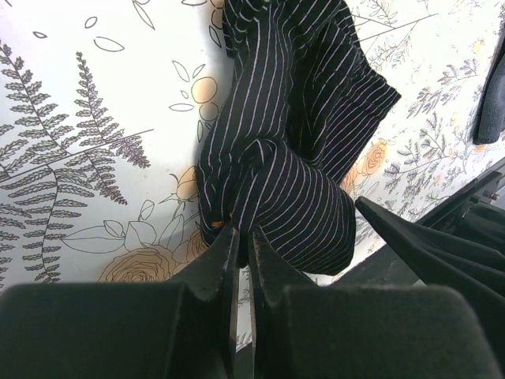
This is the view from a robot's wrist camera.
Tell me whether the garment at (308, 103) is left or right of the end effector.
It's right for the garment at (308, 103).
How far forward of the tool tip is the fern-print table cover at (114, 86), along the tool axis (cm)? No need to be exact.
2 cm forward.
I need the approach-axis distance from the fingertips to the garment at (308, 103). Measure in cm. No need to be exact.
I'd say 4 cm.
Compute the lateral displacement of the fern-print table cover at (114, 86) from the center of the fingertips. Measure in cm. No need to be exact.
Just about 5 cm to the left.
